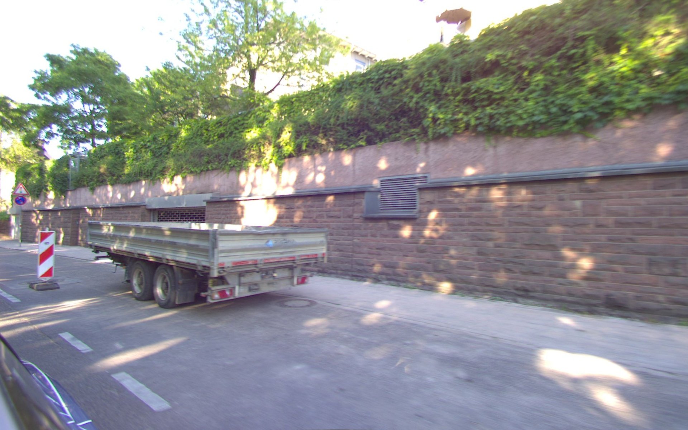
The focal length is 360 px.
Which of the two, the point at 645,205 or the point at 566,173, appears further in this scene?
the point at 566,173

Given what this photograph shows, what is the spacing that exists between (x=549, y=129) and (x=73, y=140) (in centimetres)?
3187

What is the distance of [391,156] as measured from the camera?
374 inches

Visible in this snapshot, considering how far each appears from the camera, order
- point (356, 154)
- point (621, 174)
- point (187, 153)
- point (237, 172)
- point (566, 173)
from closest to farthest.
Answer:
1. point (621, 174)
2. point (566, 173)
3. point (356, 154)
4. point (237, 172)
5. point (187, 153)

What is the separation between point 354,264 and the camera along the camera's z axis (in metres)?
9.28

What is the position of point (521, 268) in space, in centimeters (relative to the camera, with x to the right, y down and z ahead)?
(348, 102, 679)

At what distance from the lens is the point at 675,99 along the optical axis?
5967mm

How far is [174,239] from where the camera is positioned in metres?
5.81

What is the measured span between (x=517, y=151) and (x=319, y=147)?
19.7 feet

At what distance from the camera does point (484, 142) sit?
8.00 m

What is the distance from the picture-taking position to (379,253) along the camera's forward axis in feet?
29.1

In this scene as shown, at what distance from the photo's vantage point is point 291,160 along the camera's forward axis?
11939 mm

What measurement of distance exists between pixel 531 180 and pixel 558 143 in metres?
1.01

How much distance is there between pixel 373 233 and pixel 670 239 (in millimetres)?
5480

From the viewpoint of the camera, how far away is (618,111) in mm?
6464

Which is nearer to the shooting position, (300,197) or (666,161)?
(666,161)

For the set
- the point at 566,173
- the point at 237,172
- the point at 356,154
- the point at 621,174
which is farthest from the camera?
the point at 237,172

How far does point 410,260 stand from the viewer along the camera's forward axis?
832cm

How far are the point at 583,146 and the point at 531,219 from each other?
1663mm

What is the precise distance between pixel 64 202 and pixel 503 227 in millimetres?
27972

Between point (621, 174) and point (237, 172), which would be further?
point (237, 172)

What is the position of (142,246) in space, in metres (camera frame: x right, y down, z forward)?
(-3.52, 0.57, 6.43)

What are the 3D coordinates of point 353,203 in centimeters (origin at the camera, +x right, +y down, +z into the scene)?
(39, -26, 953)
